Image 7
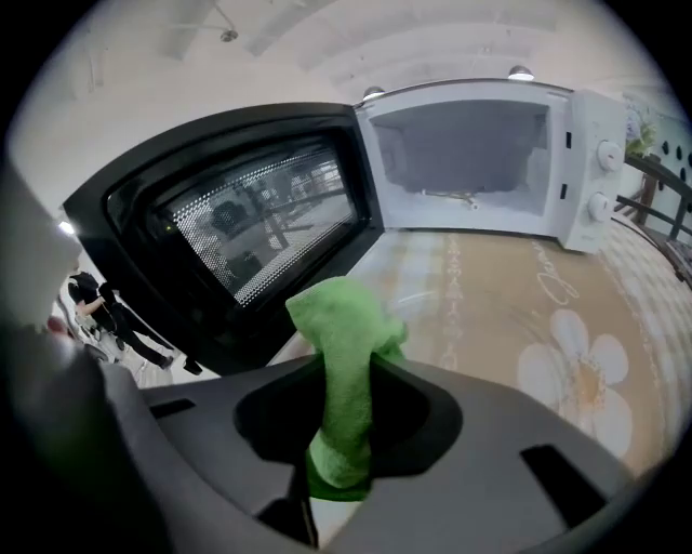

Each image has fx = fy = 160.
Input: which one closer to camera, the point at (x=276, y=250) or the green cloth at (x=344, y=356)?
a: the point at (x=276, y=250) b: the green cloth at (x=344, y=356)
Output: b
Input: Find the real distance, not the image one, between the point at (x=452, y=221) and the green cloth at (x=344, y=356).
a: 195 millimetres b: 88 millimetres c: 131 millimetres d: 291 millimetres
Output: d
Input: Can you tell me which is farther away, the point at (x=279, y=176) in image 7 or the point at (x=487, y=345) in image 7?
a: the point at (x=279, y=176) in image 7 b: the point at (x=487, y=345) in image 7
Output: a
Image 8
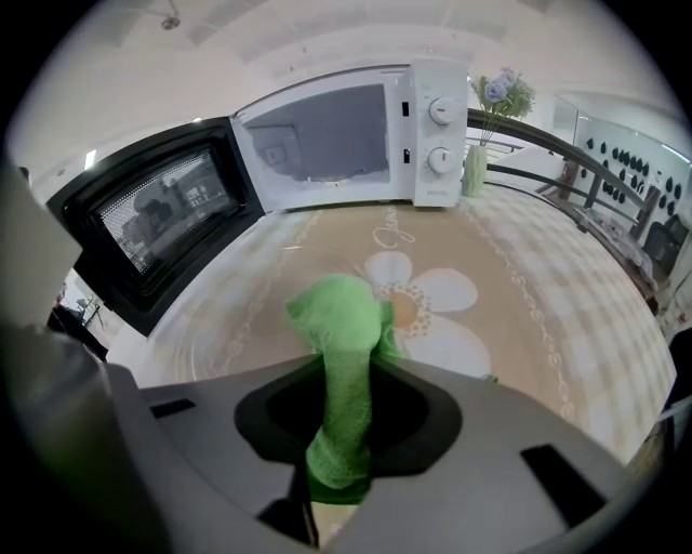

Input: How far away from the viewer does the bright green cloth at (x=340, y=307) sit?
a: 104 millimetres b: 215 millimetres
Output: a
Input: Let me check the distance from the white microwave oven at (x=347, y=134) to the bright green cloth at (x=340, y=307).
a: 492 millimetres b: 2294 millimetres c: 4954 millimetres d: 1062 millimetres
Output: a
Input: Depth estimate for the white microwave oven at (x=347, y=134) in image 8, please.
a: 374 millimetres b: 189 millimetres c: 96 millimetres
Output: a
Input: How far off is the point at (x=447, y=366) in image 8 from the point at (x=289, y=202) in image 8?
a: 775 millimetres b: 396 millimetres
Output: b
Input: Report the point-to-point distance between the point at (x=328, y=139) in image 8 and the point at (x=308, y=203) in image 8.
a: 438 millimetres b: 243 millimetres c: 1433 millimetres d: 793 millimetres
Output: b
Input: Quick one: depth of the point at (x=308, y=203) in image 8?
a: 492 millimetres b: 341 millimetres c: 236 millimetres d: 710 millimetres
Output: b
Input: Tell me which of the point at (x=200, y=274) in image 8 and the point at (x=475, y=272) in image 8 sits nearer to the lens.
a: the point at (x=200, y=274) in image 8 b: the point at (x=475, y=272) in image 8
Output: b
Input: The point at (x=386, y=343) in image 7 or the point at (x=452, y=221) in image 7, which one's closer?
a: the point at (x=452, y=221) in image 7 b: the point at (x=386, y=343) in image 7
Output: b
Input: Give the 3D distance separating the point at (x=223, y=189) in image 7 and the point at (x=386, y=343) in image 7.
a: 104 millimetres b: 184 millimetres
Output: b
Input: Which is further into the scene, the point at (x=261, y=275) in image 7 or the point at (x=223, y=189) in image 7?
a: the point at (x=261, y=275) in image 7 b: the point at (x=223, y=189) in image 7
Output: a
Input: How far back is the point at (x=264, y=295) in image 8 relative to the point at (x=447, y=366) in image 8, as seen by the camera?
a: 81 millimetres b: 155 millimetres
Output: a
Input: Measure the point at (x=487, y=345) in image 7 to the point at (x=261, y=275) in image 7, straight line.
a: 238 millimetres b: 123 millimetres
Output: a
